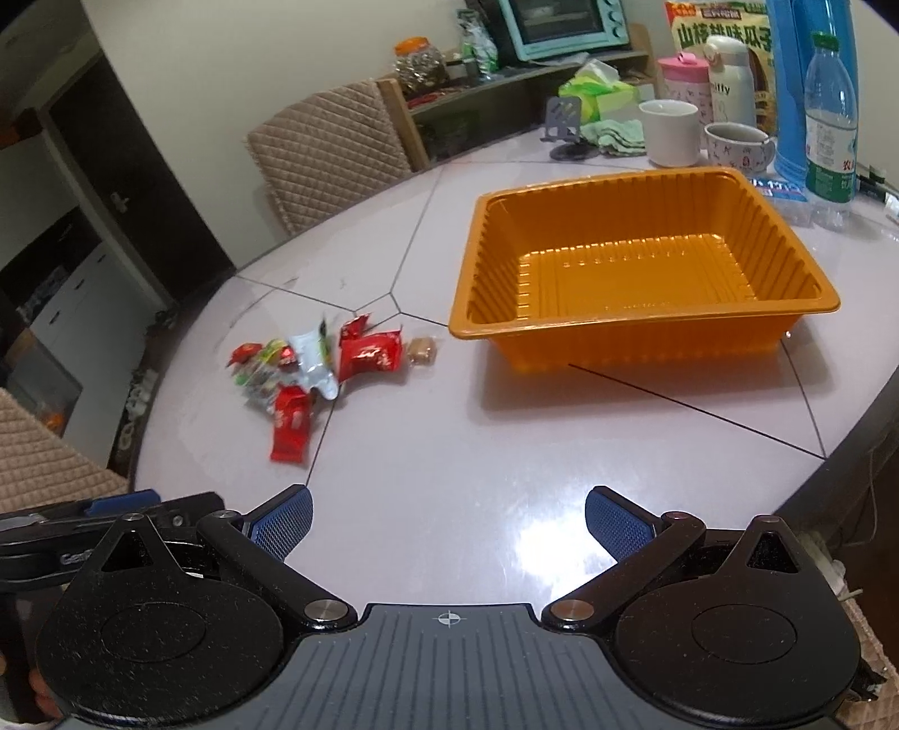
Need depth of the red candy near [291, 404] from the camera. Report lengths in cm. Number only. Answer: 33.6
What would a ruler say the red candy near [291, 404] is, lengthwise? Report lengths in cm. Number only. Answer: 6.6
